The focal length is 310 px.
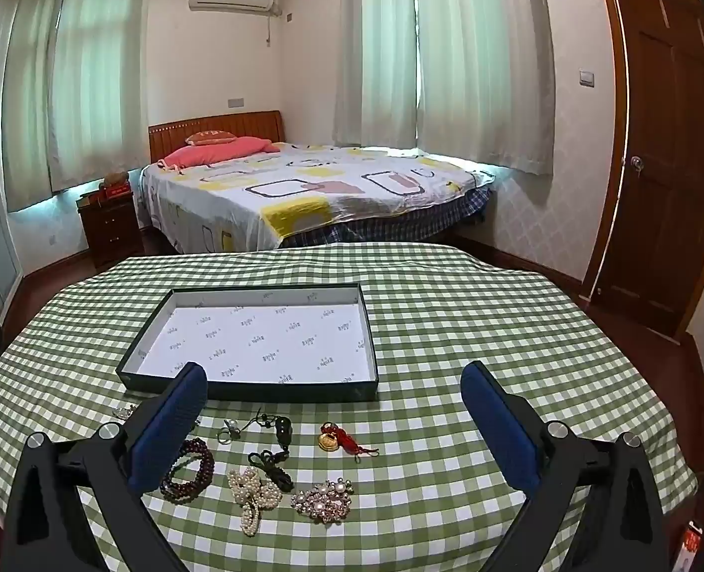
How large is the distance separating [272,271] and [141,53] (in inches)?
99.36

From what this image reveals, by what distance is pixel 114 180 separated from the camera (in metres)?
1.700

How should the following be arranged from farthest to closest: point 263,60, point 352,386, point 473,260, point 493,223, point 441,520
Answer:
point 263,60 > point 493,223 > point 473,260 > point 352,386 > point 441,520

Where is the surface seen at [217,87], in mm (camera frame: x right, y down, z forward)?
(-1233, -1861, 2236)

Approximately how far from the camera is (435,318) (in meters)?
0.478

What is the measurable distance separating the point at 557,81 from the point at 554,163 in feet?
1.582

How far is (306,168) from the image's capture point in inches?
54.13

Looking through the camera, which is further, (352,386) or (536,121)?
(536,121)

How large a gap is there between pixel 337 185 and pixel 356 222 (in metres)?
0.179

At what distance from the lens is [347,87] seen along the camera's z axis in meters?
1.996

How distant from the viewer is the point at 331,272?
1.957ft

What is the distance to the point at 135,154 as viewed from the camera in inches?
73.18

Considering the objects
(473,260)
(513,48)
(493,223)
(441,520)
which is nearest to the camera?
(441,520)

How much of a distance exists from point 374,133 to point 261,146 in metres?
0.926

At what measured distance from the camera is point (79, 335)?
0.393 meters

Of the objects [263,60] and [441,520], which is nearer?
[441,520]

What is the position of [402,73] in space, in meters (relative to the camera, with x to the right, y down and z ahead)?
(0.354, -1.388, 1.653)

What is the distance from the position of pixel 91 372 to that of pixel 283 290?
1.150 feet

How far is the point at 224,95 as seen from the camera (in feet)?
7.585

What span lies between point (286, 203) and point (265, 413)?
0.636 metres

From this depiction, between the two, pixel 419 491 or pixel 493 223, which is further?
pixel 493 223

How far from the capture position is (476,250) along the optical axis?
187.6cm

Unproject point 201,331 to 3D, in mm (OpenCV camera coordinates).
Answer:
(-234, 72, 435)
